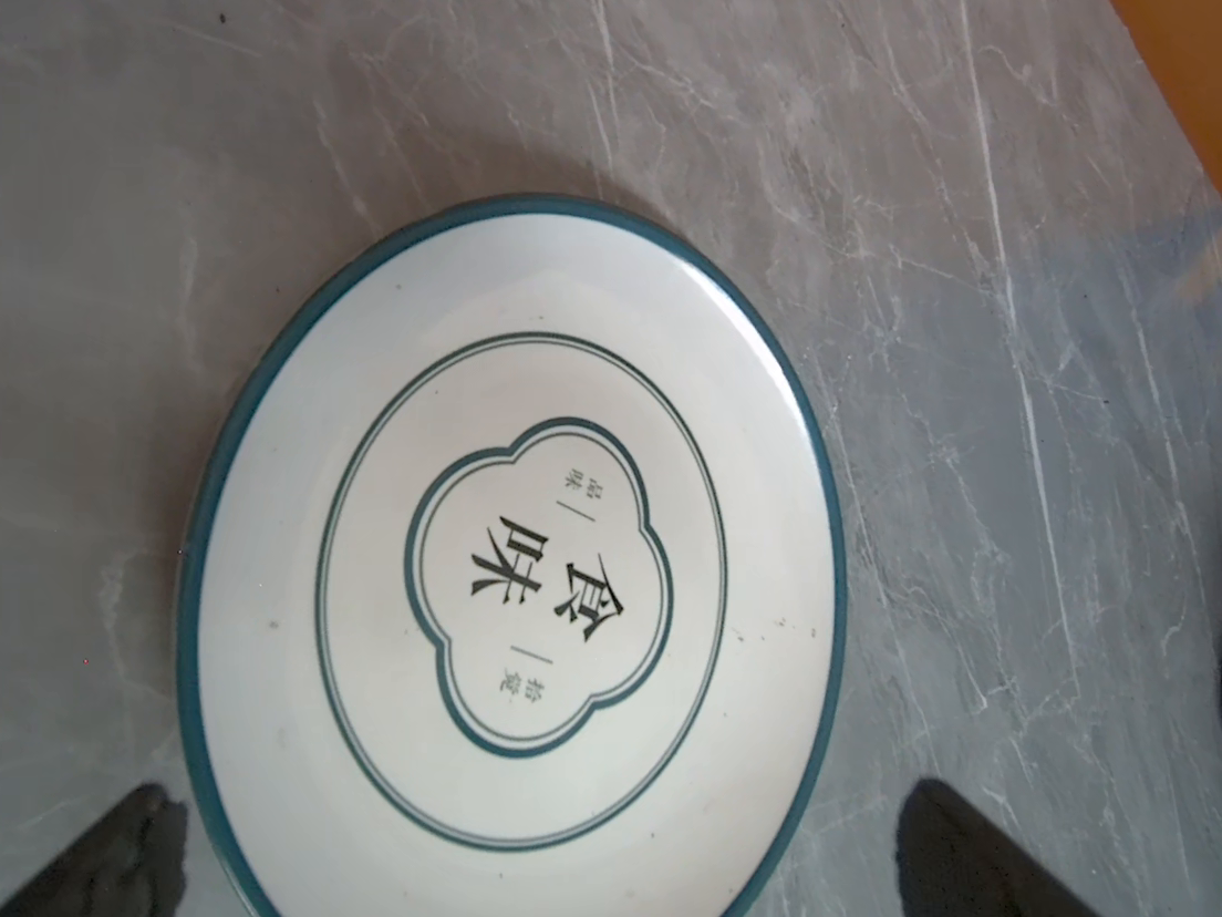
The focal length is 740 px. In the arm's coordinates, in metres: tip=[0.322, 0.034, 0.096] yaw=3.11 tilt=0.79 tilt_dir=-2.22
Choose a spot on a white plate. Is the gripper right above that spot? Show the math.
White plate: pixel (520, 610)
Where the gripper would land: (351, 704)
Gap right in the picture ≈ 0.042 m
Gap up in the picture ≈ 0.015 m
Picture right, in the arm's axes = (cos(yaw), sin(yaw)) = (cos(3.11), sin(3.11)) = (-1.000, 0.032)
Picture up, in the arm's axes = (-sin(yaw), cos(yaw)) = (-0.032, -1.000)
Move = gap right × picture right + gap up × picture up = 0.042 × (-1.000, 0.032) + 0.015 × (-0.032, -1.000) = (-0.042, -0.014) m
New position = tip + move = (0.322, 0.034) + (-0.042, -0.014) = (0.280, 0.020) m
Distance to move = √((-0.042)² + (-0.014)²) = 0.044 m
Lined up (within 0.02 m)? 0.044 ≥ 0.02, so no
